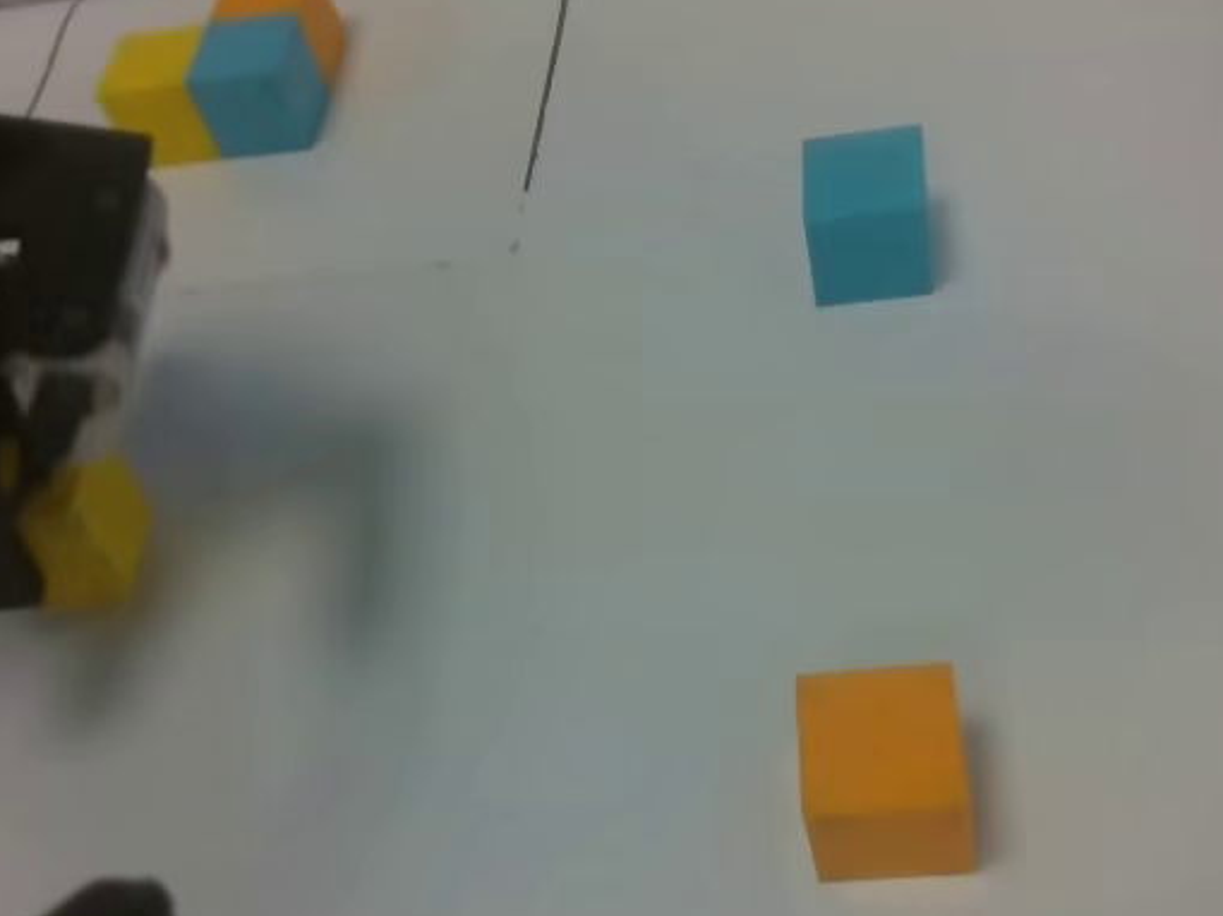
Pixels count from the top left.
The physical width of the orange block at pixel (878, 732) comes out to 3.9 centimetres.
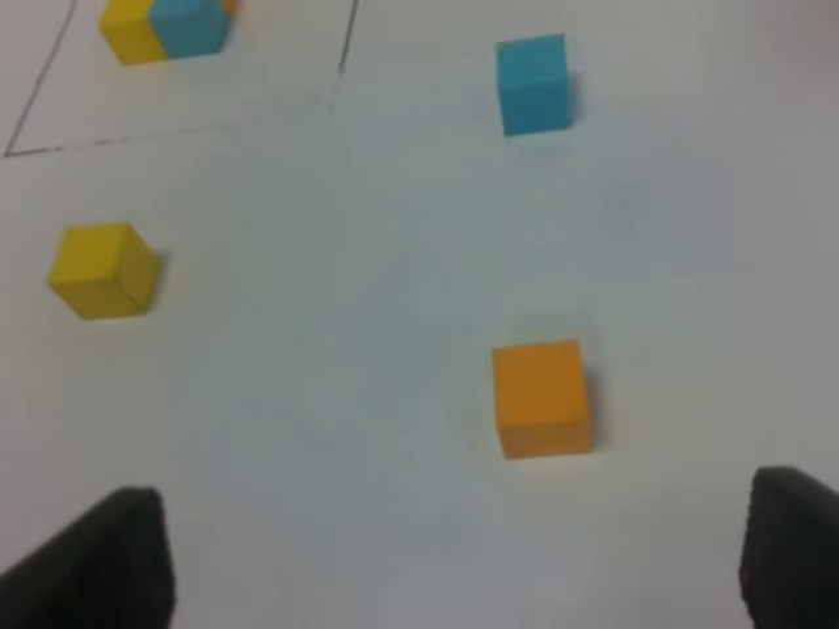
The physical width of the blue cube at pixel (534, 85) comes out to 4.0 centimetres.
